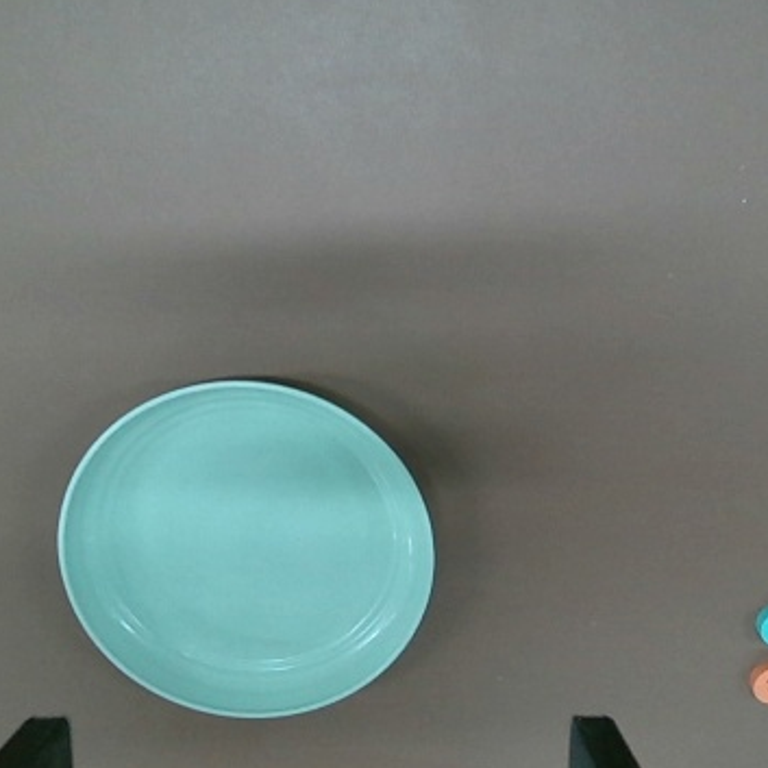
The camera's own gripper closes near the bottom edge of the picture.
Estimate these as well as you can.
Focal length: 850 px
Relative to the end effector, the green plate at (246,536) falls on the left.
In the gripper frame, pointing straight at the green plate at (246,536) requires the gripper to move down.
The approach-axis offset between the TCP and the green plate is 11.8in.
